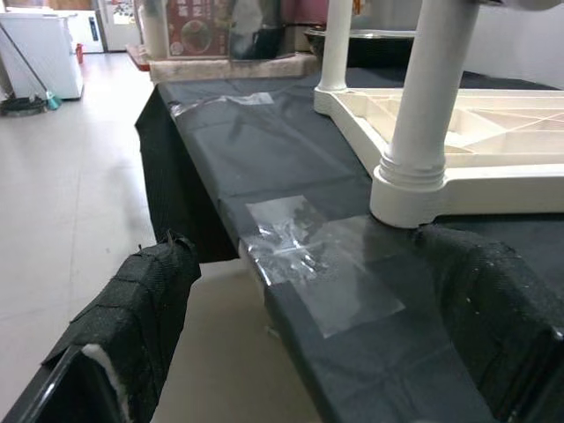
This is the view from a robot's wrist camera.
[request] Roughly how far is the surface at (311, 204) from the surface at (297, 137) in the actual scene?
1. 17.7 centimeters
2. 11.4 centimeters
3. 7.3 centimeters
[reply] 1.
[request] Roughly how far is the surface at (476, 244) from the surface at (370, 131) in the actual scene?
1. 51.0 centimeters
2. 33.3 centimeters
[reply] 2.
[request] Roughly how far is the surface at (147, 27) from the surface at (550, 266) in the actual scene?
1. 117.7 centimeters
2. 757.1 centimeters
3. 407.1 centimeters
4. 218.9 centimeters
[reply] 1.
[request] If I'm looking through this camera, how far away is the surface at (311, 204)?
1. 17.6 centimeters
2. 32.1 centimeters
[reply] 2.
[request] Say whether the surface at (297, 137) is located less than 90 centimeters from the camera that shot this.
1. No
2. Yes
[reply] 2.
